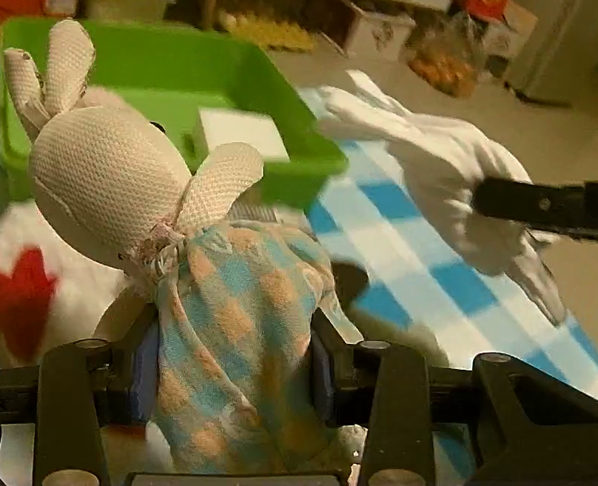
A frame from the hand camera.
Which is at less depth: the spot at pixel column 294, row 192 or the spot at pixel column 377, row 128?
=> The spot at pixel column 377, row 128 is closer.
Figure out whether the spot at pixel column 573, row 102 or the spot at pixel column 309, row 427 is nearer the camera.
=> The spot at pixel column 309, row 427.
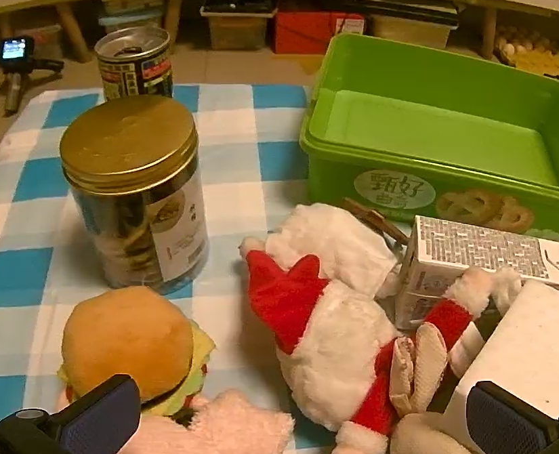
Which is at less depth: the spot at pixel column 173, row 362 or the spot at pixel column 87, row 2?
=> The spot at pixel column 173, row 362 is closer.
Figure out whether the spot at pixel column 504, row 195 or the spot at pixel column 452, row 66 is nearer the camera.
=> The spot at pixel column 504, row 195.
